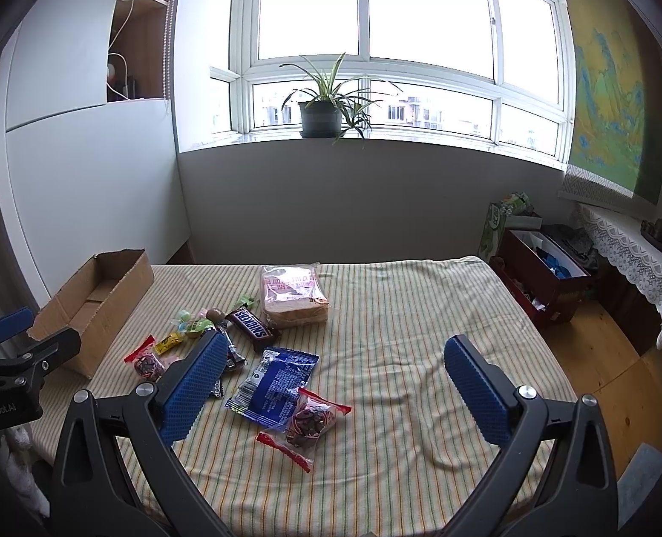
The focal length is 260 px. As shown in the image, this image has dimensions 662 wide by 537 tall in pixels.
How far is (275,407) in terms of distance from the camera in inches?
9.06

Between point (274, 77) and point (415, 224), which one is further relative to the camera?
point (274, 77)

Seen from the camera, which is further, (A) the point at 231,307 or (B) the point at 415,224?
(B) the point at 415,224

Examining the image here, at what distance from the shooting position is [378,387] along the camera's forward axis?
25.6cm

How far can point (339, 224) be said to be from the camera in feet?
2.84

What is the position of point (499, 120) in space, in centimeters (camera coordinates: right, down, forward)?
(109.1, -94.8, 123.8)

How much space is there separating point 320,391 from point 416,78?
1.58 metres

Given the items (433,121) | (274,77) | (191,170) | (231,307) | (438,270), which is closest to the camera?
(231,307)

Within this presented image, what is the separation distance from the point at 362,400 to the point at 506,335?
0.21 m

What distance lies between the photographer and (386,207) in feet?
2.73

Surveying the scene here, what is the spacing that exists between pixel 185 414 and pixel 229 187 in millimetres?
848

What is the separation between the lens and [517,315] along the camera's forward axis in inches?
12.51

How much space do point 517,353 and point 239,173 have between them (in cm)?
85.0

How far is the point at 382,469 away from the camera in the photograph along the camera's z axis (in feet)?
0.58

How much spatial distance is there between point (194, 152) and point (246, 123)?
0.73 metres

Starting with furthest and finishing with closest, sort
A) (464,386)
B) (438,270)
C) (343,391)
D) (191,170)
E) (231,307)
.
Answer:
(191,170) > (438,270) > (231,307) > (343,391) > (464,386)

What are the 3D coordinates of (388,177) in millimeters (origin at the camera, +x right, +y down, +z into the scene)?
(180, -286, 779)

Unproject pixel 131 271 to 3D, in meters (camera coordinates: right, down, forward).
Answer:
(-0.327, 0.007, 0.340)

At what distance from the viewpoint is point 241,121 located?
1.29 m

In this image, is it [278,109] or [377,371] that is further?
[278,109]

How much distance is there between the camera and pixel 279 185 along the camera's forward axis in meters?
0.80

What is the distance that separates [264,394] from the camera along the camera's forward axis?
23.5 centimetres

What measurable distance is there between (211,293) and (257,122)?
52.99 inches
